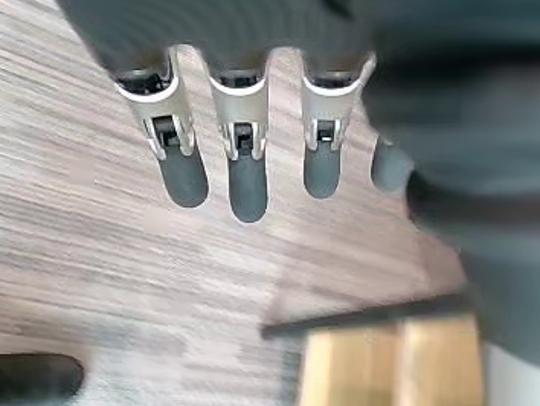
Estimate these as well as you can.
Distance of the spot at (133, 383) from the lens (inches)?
21.0in
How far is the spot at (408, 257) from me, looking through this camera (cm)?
78.9cm
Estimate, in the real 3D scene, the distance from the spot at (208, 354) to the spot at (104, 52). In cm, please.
54.7cm
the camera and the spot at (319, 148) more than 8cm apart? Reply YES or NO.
YES
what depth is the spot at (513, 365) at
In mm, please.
57mm
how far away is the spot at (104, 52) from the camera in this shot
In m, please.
0.090m
